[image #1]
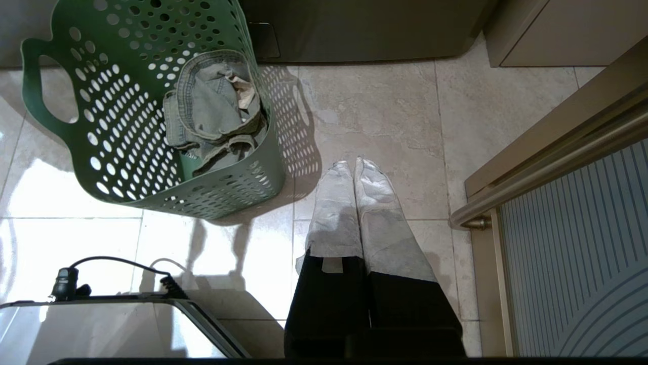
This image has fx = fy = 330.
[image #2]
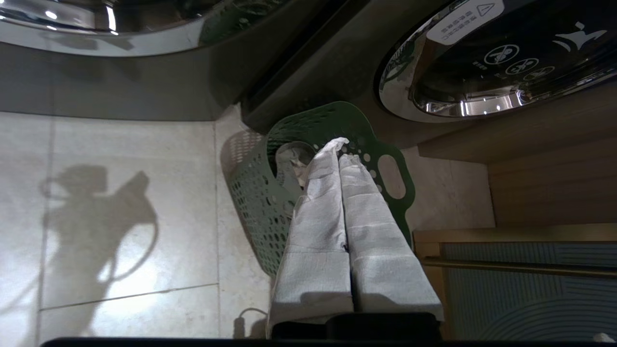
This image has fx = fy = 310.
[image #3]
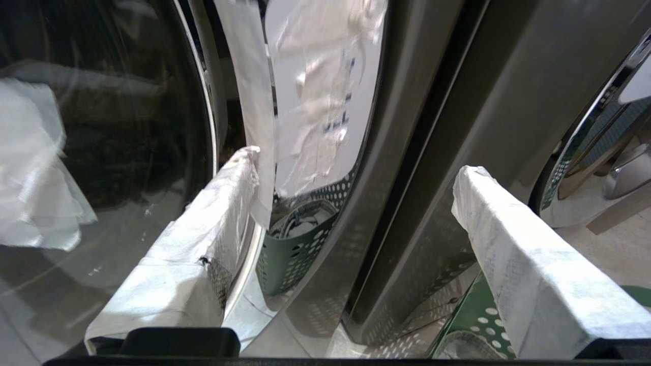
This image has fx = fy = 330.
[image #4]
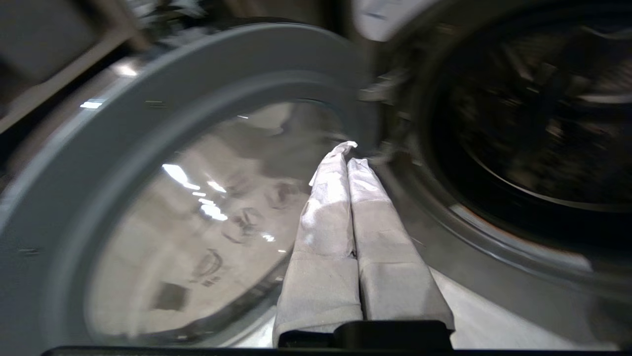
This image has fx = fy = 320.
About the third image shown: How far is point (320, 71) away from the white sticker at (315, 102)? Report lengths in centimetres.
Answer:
About 0.9 centimeters
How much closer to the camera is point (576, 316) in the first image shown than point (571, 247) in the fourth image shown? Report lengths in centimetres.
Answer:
8.2 centimeters
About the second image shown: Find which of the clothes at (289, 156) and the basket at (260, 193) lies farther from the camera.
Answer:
The clothes
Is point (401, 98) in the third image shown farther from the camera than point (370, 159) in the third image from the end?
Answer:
No
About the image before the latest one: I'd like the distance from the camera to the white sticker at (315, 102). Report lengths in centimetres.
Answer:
About 10.1 centimeters
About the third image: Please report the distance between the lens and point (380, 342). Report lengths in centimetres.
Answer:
About 47.5 centimeters
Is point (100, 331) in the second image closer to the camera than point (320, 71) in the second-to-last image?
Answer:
No
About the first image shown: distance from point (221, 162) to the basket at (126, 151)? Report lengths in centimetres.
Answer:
About 18.8 centimeters
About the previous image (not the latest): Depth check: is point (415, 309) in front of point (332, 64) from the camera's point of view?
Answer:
No
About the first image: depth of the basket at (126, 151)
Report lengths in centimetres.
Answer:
About 52.6 centimeters
